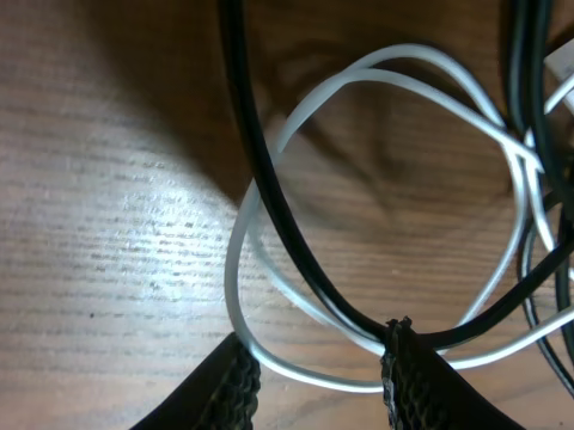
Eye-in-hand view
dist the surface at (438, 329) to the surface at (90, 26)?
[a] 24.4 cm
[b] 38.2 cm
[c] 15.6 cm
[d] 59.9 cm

c

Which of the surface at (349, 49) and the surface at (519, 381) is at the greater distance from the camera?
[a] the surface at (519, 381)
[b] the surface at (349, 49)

a

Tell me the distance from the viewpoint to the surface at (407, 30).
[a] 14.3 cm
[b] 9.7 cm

b

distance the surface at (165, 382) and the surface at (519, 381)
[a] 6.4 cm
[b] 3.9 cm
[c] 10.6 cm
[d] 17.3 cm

d

